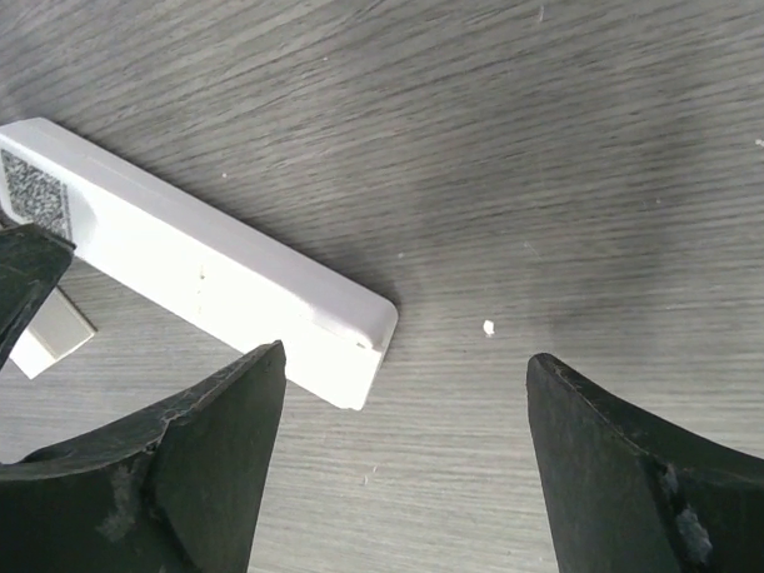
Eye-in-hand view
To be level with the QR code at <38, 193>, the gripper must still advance 6.1 cm.
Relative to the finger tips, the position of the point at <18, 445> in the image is lower.
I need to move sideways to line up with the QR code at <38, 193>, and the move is 12.4 cm to the left.
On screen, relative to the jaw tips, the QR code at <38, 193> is higher.
